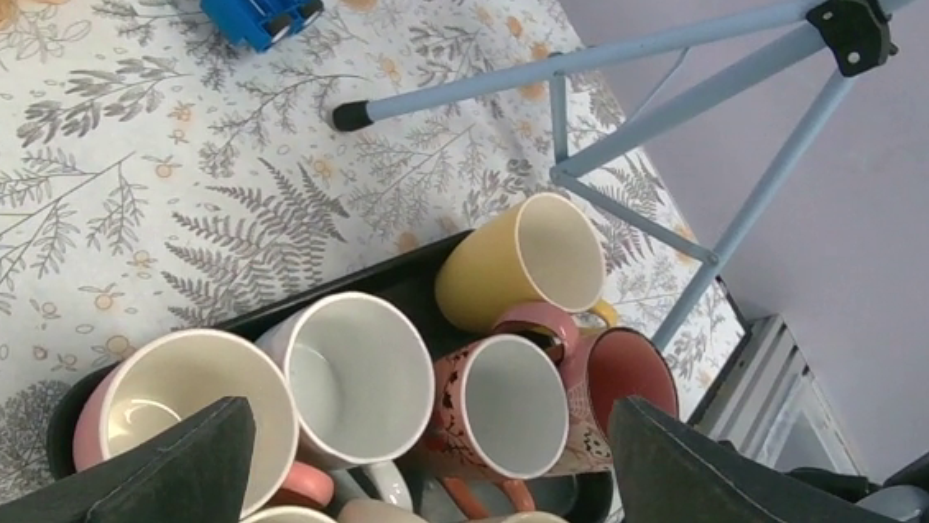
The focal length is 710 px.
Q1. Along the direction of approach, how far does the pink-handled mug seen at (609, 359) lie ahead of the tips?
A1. Around 18 cm forward.

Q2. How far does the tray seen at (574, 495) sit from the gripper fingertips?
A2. Roughly 43 cm.

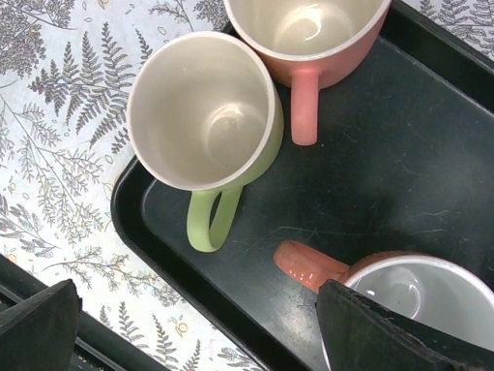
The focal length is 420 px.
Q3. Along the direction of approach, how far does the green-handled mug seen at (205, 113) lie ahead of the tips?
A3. Around 18 cm forward.

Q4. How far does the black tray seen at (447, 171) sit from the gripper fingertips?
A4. Roughly 22 cm.

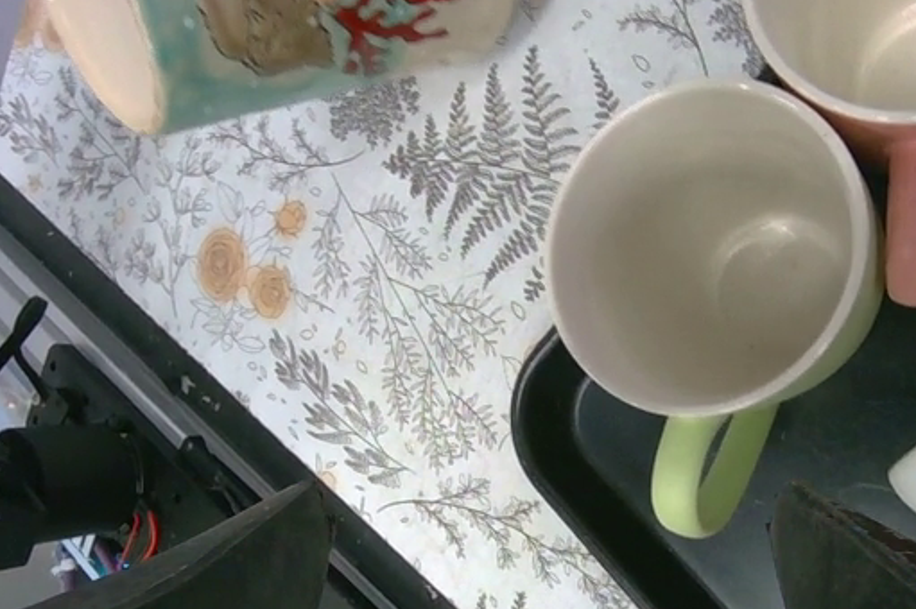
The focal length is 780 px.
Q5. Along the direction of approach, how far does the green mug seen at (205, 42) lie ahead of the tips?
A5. Around 14 cm forward.

